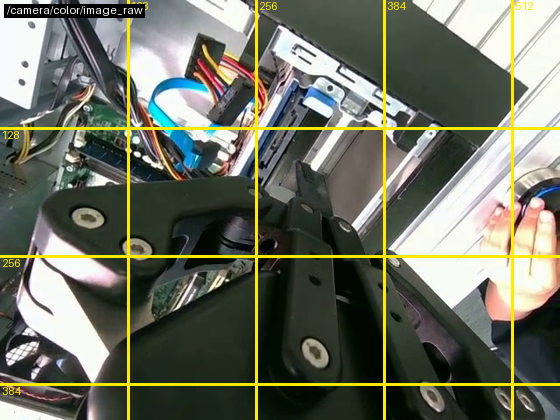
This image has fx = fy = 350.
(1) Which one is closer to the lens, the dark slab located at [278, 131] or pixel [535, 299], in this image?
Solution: dark slab located at [278, 131]
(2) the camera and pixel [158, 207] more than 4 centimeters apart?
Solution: yes
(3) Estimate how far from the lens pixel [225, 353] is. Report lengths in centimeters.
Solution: 6.6
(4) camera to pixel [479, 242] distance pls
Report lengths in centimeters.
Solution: 42.6
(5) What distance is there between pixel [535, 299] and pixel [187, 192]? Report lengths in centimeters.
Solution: 46.3
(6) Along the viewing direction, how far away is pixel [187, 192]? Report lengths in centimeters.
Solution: 9.9
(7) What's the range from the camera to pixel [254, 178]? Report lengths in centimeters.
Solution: 21.5
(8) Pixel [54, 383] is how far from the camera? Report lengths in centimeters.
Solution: 33.5
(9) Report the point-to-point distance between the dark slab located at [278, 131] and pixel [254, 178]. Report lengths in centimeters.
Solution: 3.2
